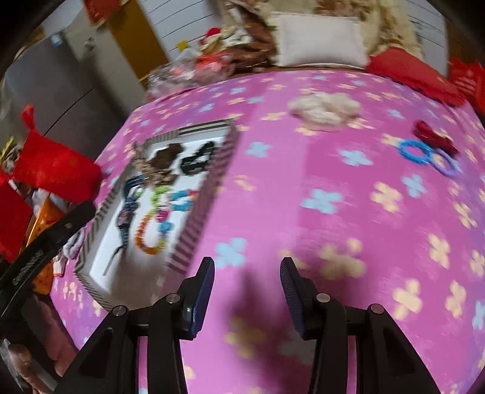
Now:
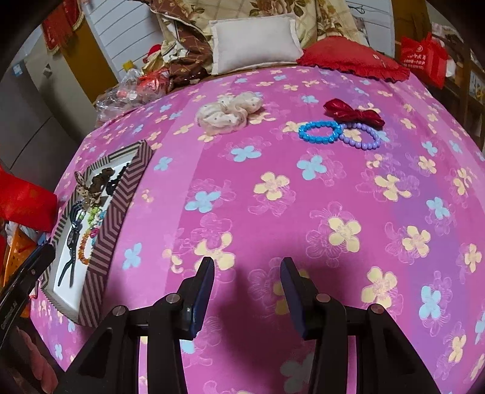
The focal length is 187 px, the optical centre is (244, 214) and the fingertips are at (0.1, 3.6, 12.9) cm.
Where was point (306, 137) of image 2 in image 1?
[406, 154]
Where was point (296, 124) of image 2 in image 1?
[392, 138]
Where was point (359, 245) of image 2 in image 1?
[449, 262]
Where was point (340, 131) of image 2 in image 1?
[429, 154]
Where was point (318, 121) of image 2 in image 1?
[411, 140]
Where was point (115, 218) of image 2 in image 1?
[203, 204]
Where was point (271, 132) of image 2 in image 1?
[374, 141]
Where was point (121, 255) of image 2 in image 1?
[211, 249]
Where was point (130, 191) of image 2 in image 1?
[218, 173]
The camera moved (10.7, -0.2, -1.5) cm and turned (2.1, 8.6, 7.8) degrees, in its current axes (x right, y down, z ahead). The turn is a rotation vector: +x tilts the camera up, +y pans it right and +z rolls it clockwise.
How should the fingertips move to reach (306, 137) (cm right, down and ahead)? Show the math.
In image 1: (406, 154)
Lens distortion: too large to triangulate
Estimated depth ~ 23.8 cm
Right of the camera ~ 8.8 cm
Down from the camera ~ -11.0 cm
From the fingertips = (right, down, depth) - fingertips = (8.8, -11.0, 23.8) - (0.1, 3.6, 12.9) = (8.7, -14.6, 10.9) cm
Between the fingers? no
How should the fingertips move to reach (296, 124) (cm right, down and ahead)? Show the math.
In image 1: (392, 138)
Lens distortion: too large to triangulate
Estimated depth ~ 26.9 cm
Right of the camera ~ 8.4 cm
Down from the camera ~ -14.6 cm
From the fingertips = (right, down, depth) - fingertips = (8.4, -14.6, 26.9) - (0.1, 3.6, 12.9) = (8.3, -18.2, 14.0) cm
Between the fingers? no
